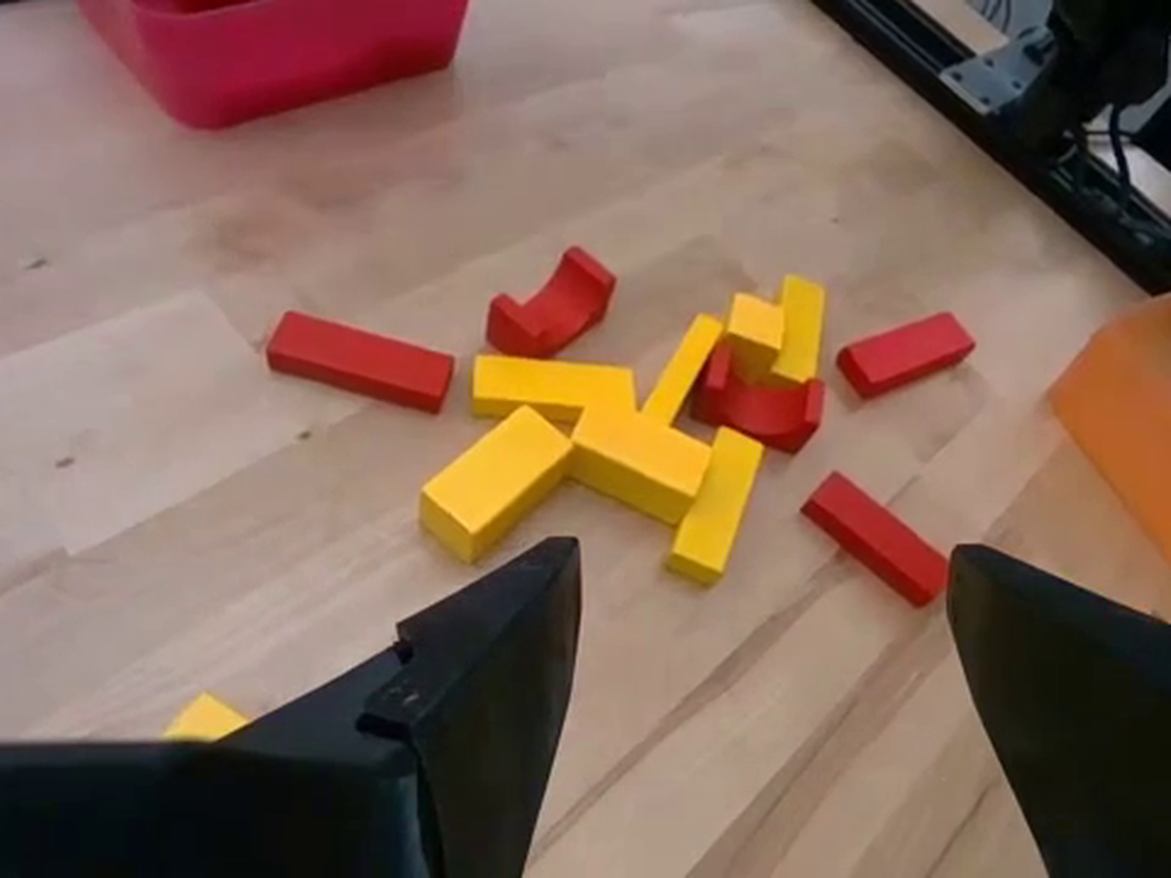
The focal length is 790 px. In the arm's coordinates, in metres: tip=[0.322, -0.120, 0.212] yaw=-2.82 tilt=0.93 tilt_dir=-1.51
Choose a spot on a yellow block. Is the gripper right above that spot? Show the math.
Yellow block: at (501, 476)
Spot straight below the gripper: (516, 790)
Offset right in the image ≈ -0.023 m
Offset up in the image ≈ 0.115 m
Image right, in the arm's axes = (cos(yaw), sin(yaw)) = (cos(-2.82), sin(-2.82)) = (-0.949, -0.316)
Image up, in the arm's axes = (-sin(yaw), cos(yaw)) = (0.316, -0.949)
Move = offset right × image right + offset up × image up = -0.023 × (-0.949, -0.316) + 0.115 × (0.316, -0.949) = (0.058, -0.102) m
Goal = tip + move = (0.322, -0.120) + (0.058, -0.102) = (0.380, -0.222) m
Distance to move = √(0.058² + (-0.102)²) = 0.117 m
Lined up (within 0.02 m)? 0.117 ≥ 0.02, so no
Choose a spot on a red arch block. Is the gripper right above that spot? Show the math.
Red arch block: at (533, 328)
Spot straight below the gripper: (516, 790)
Offset right in the image ≈ -0.018 m, after correcting for the viewing angle (in raw pixels, the point is right of the landing spot)
Offset up in the image ≈ 0.202 m
Image right, in the arm's axes = (cos(yaw), sin(yaw)) = (cos(-2.82), sin(-2.82)) = (-0.949, -0.316)
Image up, in the arm's axes = (-sin(yaw), cos(yaw)) = (0.316, -0.949)
Move = offset right × image right + offset up × image up = -0.018 × (-0.949, -0.316) + 0.202 × (0.316, -0.949) = (0.081, -0.186) m
Goal = tip + move = (0.322, -0.120) + (0.081, -0.186) = (0.403, -0.306) m
Distance to move = √(0.081² + (-0.186)²) = 0.203 m
Lined up (within 0.02 m)? 0.203 ≥ 0.02, so no
